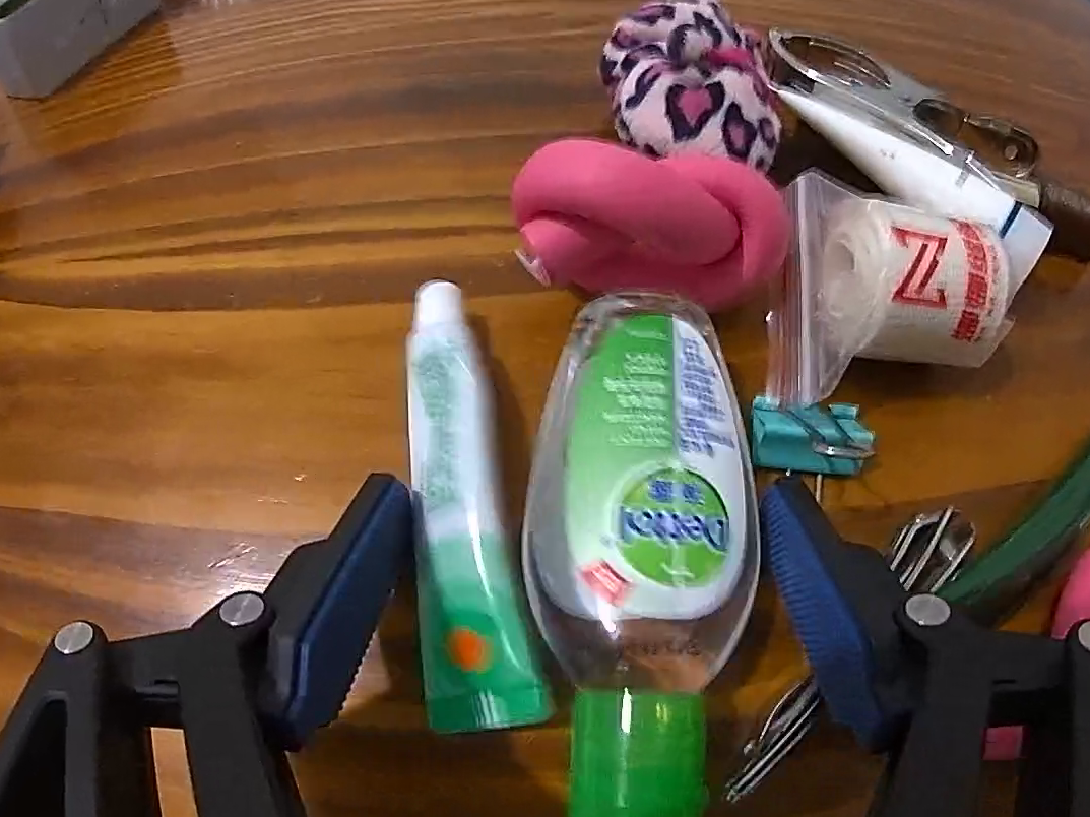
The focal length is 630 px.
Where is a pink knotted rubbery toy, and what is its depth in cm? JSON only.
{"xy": [646, 226], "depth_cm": 12.3}
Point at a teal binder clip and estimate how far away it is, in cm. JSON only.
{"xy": [814, 435], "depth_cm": 12.6}
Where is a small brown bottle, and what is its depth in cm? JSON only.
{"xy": [1073, 206], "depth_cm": 16.5}
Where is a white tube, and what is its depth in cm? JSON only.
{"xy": [899, 154], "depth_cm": 15.9}
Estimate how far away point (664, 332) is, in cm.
12.0
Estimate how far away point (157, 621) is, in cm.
10.1
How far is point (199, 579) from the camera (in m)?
0.11
